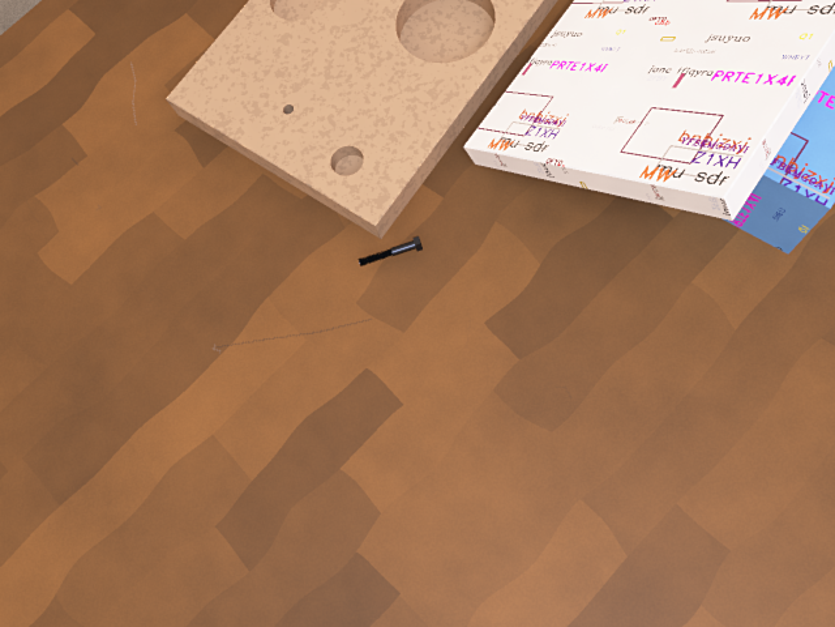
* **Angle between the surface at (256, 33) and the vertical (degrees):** 90 degrees
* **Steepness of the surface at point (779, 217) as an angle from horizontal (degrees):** 90 degrees
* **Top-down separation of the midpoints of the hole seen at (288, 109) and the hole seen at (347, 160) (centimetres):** 4.1 centimeters
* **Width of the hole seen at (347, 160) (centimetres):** 1.5 centimeters
